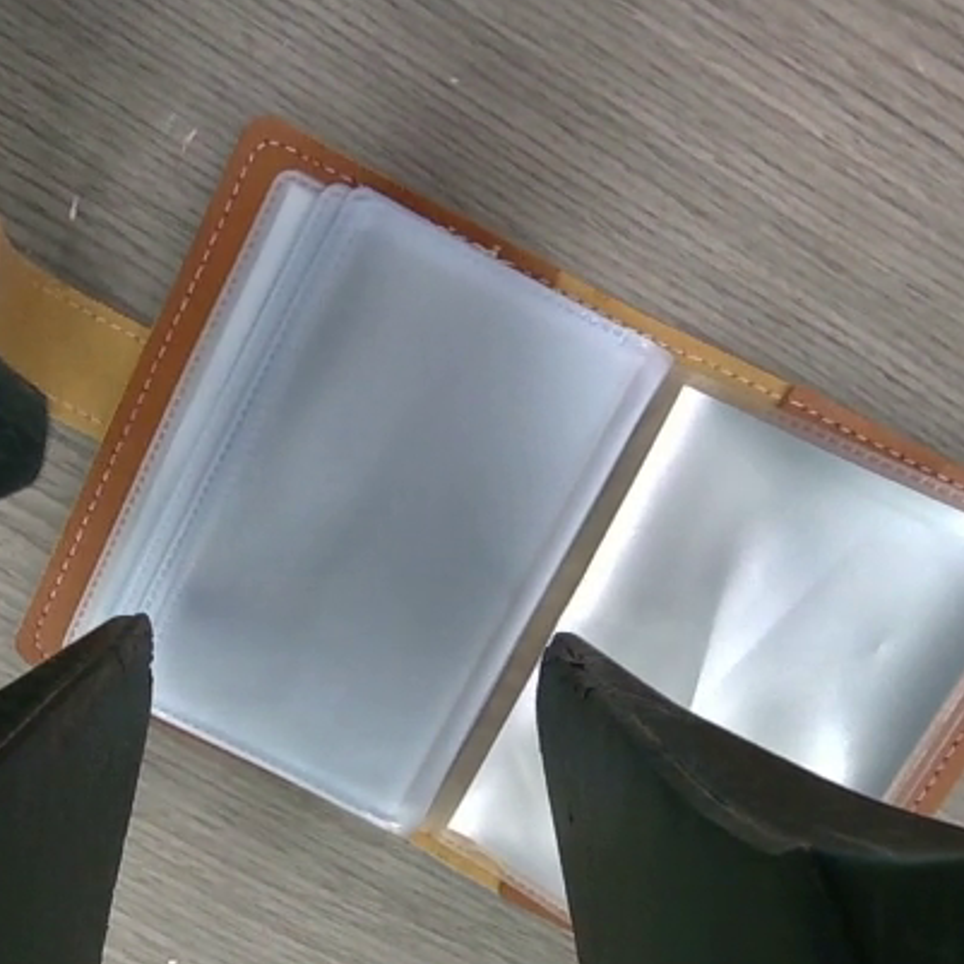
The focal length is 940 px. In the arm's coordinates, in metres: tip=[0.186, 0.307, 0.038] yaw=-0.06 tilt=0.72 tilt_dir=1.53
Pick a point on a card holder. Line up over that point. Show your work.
Card holder: pixel (323, 532)
Where the gripper would land: (341, 634)
Offset right in the picture ≈ -0.003 m
Offset up in the picture ≈ 0.017 m
Picture right, in the arm's axes = (cos(yaw), sin(yaw)) = (cos(-0.06), sin(-0.06)) = (0.998, -0.060)
Picture up, in the arm's axes = (-sin(yaw), cos(yaw)) = (0.060, 0.998)
Move = offset right × picture right + offset up × picture up = -0.003 × (0.998, -0.060) + 0.017 × (0.060, 0.998) = (-0.002, 0.017) m
Goal = tip + move = (0.186, 0.307) + (-0.002, 0.017) = (0.184, 0.324) m
Distance to move = √((-0.002)² + 0.017²) = 0.017 m
Already lined up (within 0.02 m)? 0.017 < 0.02, so yes
